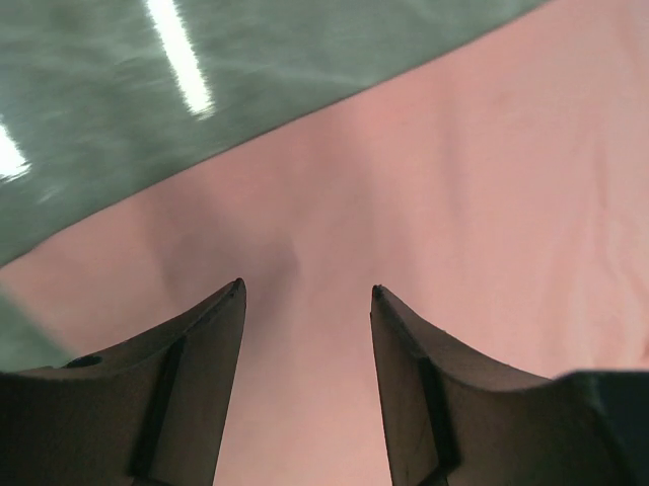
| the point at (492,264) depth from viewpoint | 11 in |
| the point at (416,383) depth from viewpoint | 3 in |
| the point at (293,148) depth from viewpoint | 8 in |
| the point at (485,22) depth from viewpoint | 9 in |
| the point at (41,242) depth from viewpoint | 6 in |
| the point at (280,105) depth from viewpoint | 7 in |
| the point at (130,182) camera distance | 7 in |
